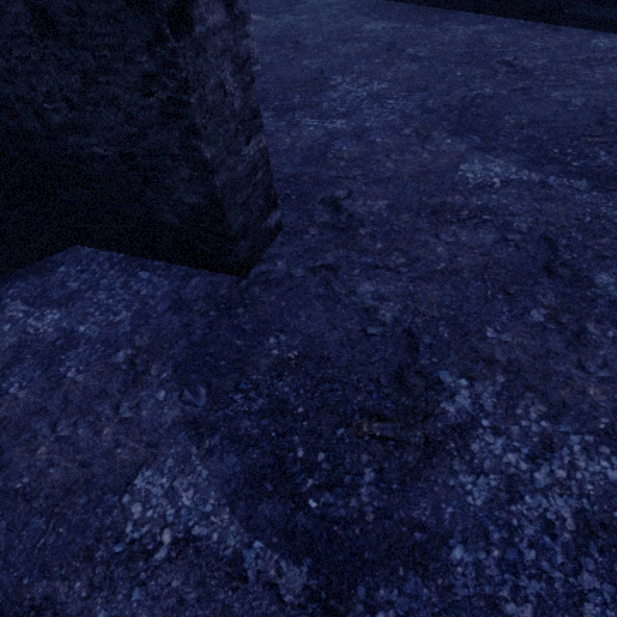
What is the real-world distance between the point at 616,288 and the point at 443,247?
1042 mm

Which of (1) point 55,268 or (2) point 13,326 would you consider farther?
(1) point 55,268

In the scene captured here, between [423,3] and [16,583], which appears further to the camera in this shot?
[423,3]

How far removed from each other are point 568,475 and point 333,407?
109 centimetres

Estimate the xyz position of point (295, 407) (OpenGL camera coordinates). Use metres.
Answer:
(-0.07, -0.52, -2.37)

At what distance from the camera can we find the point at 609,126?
3924 mm

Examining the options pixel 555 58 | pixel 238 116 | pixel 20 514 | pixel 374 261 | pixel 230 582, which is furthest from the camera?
pixel 555 58

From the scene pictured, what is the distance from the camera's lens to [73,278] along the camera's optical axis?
344 cm

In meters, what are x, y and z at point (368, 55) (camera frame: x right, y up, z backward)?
(0.82, 3.45, -6.09)

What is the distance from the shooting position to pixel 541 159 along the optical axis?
12.1 feet

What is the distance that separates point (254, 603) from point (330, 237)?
2.34 metres

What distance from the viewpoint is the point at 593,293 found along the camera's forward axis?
262cm

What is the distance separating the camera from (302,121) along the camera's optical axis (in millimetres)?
4869

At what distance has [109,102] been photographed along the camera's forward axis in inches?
99.2

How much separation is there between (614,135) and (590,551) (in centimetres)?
352

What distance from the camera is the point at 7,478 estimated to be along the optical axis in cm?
232

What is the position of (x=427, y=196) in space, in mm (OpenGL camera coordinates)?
(945, 891, -3554)

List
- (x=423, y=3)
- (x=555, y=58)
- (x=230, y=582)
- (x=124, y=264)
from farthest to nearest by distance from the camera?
(x=423, y=3) > (x=555, y=58) > (x=124, y=264) > (x=230, y=582)

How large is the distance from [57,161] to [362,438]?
272cm

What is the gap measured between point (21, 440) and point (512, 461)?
2.51 m

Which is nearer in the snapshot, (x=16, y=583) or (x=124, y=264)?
(x=16, y=583)

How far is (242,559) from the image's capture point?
189cm

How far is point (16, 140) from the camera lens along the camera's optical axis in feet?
10.2
